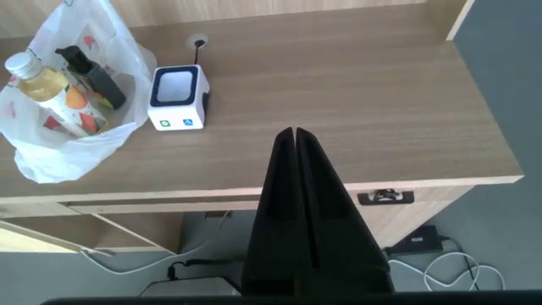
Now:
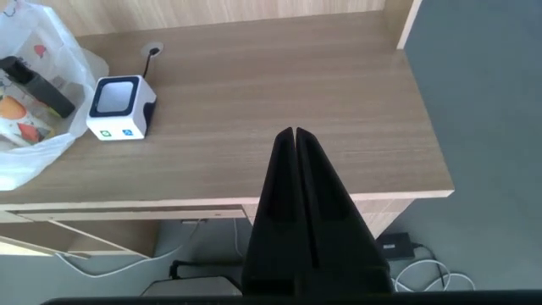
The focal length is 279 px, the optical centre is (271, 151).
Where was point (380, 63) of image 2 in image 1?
[432, 54]
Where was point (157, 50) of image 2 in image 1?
[203, 42]
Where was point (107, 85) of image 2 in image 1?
[165, 74]
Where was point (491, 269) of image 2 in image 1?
[518, 261]
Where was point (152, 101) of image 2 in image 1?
[207, 91]
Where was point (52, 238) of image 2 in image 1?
[80, 234]
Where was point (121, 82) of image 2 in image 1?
[179, 72]
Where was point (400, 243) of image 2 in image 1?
[428, 236]
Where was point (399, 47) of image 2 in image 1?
[448, 39]
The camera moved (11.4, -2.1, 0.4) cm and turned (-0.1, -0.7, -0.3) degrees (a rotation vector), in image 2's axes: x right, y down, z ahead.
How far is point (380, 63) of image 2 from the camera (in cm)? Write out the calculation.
Match in image 1: (432, 54)
Lens distortion: small
Corrected for the turn = (432, 54) rotated by (0.1, 0.7, 0.3) degrees = (437, 54)
Shift in x = 437 - 380 = 57 px
Pixels from centre = 437 - 271 = 166 px
Depth = (focal length * move right - pixels from centre * move ahead) / shift = (279 * 11.4 - 166 * 0.4) / 57 = (3180.6 - 66.4) / 57 = 3114.2 / 57 = 54.6 cm
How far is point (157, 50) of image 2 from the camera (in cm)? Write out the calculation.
Match in image 1: (203, 42)
Lens distortion: small
Corrected for the turn = (203, 42) rotated by (0.1, 0.7, 0.3) degrees = (207, 41)
Shift in x = 207 - 157 = 50 px
Pixels from centre = 207 - 271 = -64 px
Depth = (focal length * move right - pixels from centre * move ahead) / shift = (279 * 11.4 - (-64) * 0.4) / 50 = (3180.6 - (-25.6)) / 50 = 3206.2 / 50 = 64.1 cm
